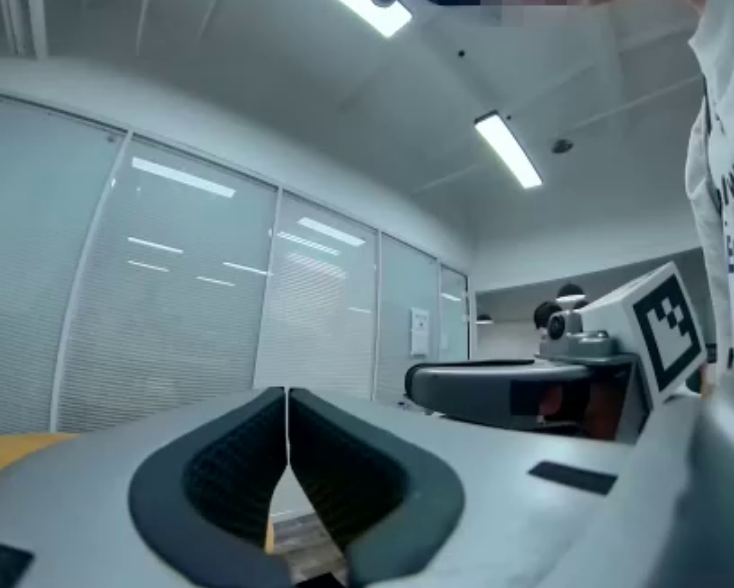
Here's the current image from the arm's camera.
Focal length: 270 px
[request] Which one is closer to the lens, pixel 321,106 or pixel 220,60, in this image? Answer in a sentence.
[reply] Pixel 220,60 is closest.
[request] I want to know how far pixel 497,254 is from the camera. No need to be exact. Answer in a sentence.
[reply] That's 4.1 metres.
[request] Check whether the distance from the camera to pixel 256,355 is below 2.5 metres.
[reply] yep
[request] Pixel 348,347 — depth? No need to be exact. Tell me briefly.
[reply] 2.2 metres.
